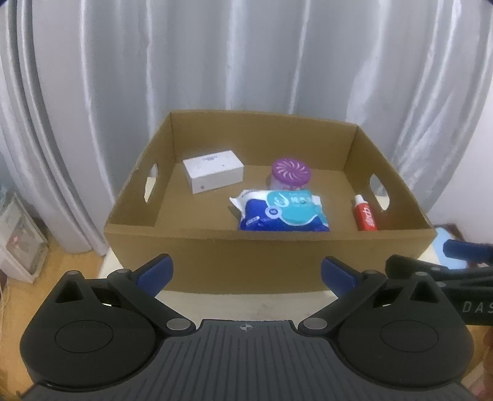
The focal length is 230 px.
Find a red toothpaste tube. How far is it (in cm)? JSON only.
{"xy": [364, 216], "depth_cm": 34.1}
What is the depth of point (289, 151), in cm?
42.3
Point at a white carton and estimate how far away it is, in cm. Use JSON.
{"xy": [213, 170], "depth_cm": 36.8}
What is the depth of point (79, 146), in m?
0.42
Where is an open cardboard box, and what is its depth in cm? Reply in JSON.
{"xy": [216, 250], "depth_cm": 19.5}
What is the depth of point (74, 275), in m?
0.08
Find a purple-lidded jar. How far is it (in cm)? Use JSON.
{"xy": [291, 173], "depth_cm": 35.4}
